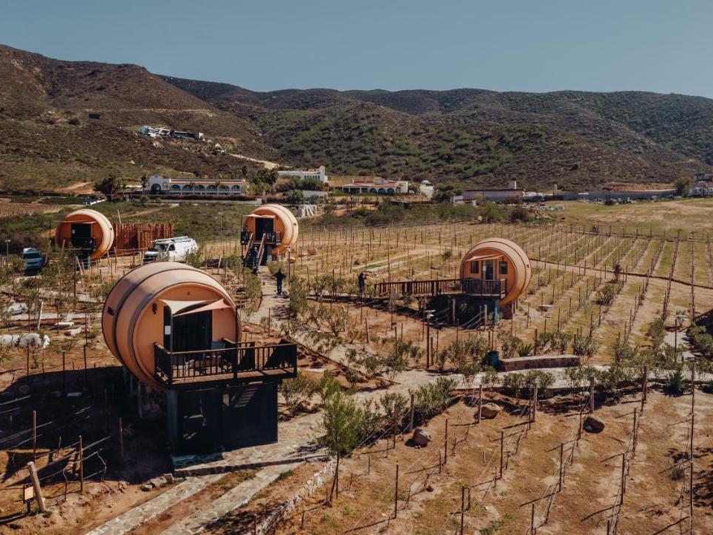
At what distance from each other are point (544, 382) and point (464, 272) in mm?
10941

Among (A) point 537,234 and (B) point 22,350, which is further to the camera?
(A) point 537,234

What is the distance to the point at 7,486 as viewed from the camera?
13.6 metres

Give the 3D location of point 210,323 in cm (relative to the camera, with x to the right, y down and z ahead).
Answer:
(-358, 137, 1692)

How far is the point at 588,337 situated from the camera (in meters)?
25.9

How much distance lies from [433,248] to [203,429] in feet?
107

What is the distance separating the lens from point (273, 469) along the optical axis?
15.0m

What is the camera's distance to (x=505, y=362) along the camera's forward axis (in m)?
22.7

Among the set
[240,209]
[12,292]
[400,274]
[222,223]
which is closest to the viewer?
[12,292]

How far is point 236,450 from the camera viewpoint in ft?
51.7

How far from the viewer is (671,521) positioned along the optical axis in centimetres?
1359

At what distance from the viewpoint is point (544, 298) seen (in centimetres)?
3450

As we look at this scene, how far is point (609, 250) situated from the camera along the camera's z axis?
51.5 m

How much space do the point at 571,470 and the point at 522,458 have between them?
1167mm

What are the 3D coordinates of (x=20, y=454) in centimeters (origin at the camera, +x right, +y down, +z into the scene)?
(-712, 396, 1477)

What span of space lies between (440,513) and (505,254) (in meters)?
17.8

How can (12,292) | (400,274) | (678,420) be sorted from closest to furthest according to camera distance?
(678,420), (12,292), (400,274)

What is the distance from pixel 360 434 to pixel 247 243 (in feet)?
79.7

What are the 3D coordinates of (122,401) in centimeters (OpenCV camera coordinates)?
(-608, 348, 1799)

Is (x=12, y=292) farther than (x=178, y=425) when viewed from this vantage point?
Yes

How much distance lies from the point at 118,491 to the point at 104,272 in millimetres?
22848

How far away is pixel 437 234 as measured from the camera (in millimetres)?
54615

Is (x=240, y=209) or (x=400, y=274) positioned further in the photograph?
(x=240, y=209)
